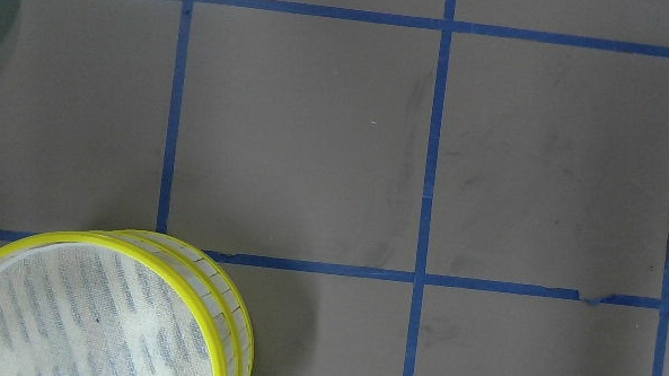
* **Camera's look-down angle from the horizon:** 85 degrees
